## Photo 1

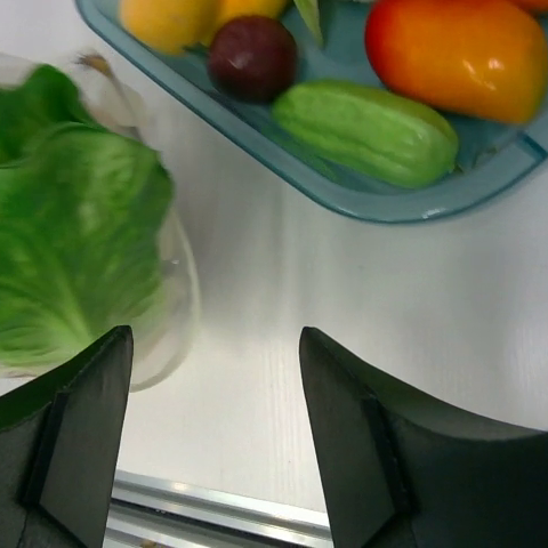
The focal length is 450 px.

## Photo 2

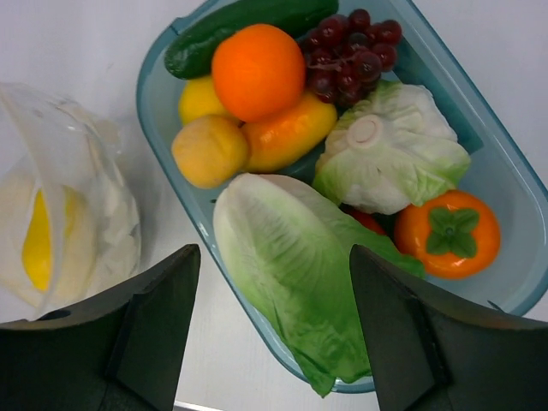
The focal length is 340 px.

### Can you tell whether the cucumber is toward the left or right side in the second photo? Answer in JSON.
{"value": "left"}

